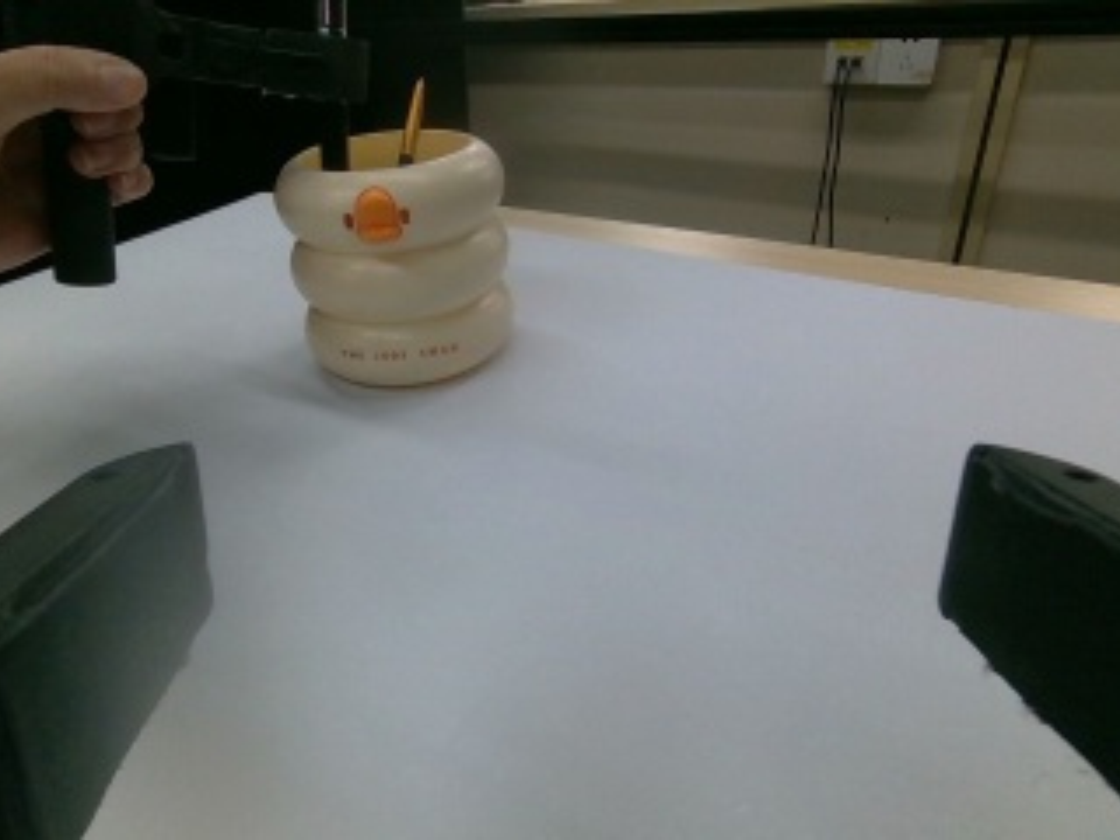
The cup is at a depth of 0.301 metres.
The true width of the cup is 0.094 metres.
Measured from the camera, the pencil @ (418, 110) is 0.365 metres away.
